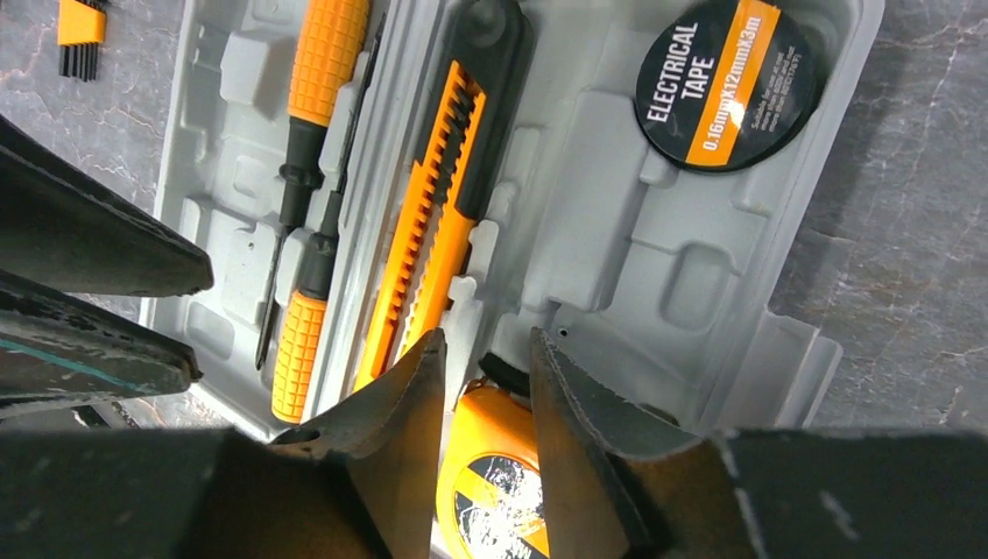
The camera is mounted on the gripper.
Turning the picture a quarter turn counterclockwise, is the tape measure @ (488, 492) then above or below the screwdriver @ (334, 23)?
above
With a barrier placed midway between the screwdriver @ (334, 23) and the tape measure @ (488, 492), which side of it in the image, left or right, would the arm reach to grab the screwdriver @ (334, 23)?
left
